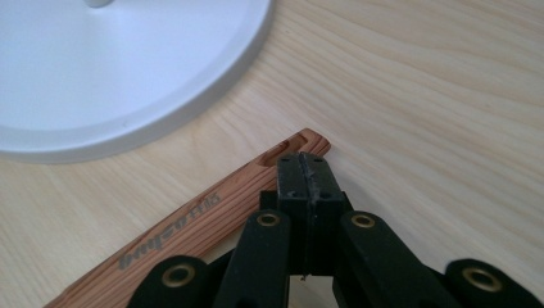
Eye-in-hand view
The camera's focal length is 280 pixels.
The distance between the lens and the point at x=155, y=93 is 5.3 inches.
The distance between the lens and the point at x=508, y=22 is 5.9 inches.
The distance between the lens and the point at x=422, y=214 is 4.4 inches.
